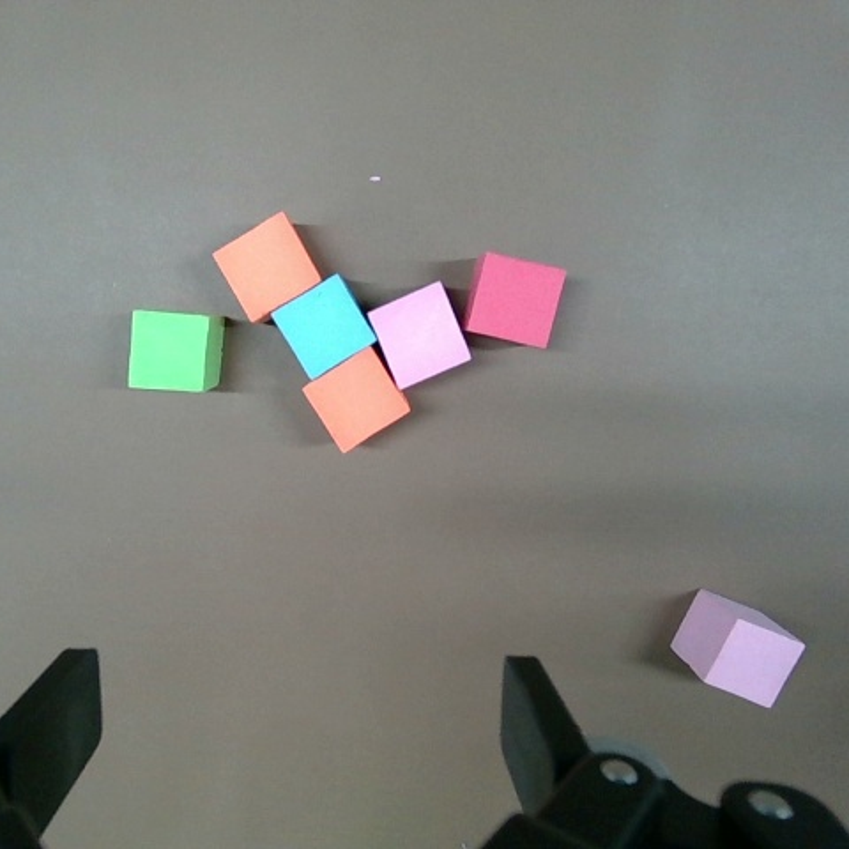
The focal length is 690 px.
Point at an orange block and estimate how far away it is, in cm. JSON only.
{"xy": [266, 266], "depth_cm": 51.5}
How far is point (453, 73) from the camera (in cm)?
54.1
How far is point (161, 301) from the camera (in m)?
0.580
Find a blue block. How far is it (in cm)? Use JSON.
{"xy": [326, 328], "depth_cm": 51.9}
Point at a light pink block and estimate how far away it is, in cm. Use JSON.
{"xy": [731, 644], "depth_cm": 53.7}
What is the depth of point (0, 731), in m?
0.116
